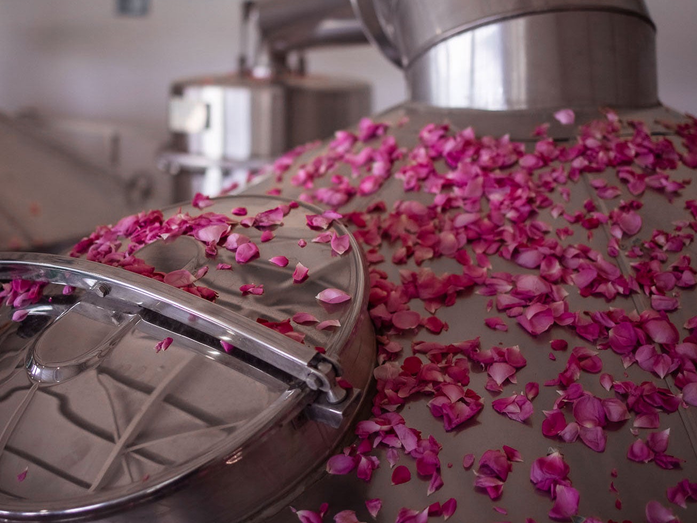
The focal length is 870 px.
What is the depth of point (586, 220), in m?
1.001
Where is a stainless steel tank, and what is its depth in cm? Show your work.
Position in the image: (251, 124)
Edge pixels: (159, 157), (369, 86)
Size in the image = √((369 − 159)² + (157 − 86)²) = 222 px
Actual size ≈ 57.5 cm
Distance from the camera = focal length × actual size / size in the image = 870 × 57.5 / 222 = 225.3 cm
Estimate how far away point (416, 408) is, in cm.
88.2
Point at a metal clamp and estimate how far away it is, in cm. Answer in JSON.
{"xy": [151, 301], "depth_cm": 86.9}
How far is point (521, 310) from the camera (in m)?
0.936
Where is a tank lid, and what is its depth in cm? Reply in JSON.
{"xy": [143, 360], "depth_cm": 83.8}
